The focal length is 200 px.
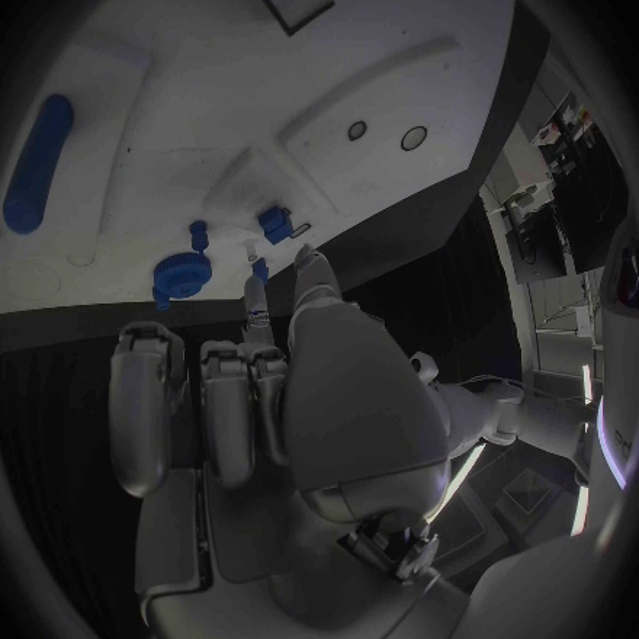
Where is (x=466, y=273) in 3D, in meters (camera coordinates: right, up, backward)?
(1.030, 0.256, -1.137)

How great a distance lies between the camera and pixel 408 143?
0.12 meters

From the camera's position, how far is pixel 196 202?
110mm

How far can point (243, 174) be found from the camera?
0.10 meters

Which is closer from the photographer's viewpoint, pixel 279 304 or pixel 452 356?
pixel 279 304

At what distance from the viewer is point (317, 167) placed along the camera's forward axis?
0.393 ft

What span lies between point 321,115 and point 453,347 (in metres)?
1.53

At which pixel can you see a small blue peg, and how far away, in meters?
(259,269), 0.230 meters

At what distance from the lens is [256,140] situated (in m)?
0.09

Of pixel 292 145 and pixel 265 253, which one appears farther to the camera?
pixel 265 253

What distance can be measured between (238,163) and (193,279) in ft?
0.37

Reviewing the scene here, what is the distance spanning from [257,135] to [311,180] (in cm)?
5.4

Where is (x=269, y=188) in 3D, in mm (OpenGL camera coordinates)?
(-34, 74, -122)

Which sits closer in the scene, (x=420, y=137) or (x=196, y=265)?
(x=420, y=137)

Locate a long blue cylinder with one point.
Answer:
(39,164)

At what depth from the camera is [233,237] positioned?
16.9 centimetres

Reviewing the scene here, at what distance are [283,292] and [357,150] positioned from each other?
0.33 metres

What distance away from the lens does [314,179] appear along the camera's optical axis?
13.0 centimetres

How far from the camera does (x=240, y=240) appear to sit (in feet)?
0.58
